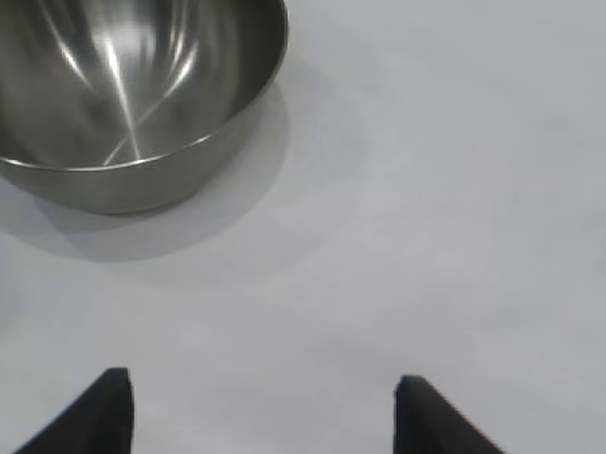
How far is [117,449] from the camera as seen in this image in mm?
103

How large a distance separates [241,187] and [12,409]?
13.6cm

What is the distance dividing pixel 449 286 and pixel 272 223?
82mm

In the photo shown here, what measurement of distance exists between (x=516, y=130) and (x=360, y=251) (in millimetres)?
108

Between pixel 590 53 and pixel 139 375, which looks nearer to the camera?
pixel 139 375

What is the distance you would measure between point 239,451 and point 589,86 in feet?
0.848

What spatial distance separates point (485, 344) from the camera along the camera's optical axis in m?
0.281

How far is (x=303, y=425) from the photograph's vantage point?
258 millimetres

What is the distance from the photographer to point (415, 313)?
0.288 m

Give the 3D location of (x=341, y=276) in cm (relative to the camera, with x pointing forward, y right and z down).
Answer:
(29.7, 1.7, 2.1)

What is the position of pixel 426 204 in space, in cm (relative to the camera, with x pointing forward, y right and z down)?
(32.1, 5.7, -1.0)

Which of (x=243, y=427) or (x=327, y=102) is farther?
(x=327, y=102)

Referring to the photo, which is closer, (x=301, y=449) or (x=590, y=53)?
(x=301, y=449)

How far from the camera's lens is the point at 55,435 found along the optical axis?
3.58 inches

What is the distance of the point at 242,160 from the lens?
33.3 centimetres

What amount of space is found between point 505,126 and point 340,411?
6.77 inches

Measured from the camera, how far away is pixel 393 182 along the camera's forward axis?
32.8 cm

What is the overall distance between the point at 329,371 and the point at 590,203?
14.8 centimetres

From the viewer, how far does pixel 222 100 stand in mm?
339

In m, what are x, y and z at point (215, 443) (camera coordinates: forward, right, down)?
(0.253, -0.032, 0.081)

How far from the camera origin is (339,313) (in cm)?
28.6
